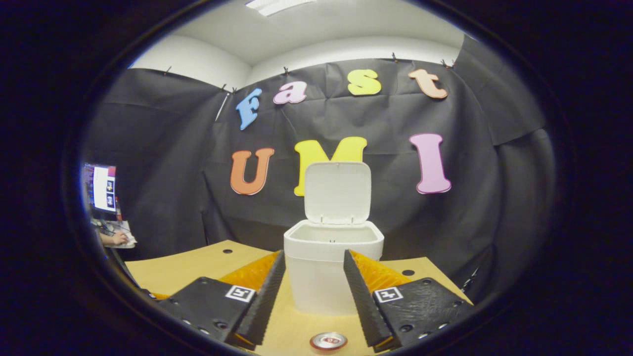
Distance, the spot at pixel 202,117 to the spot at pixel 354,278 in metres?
1.325 m

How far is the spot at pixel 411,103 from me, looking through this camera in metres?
0.602 m

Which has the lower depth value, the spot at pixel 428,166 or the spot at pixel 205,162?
the spot at pixel 428,166

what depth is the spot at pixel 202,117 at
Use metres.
0.842 m

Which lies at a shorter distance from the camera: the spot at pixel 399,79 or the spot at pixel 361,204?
the spot at pixel 361,204

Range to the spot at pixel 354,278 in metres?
0.103 m

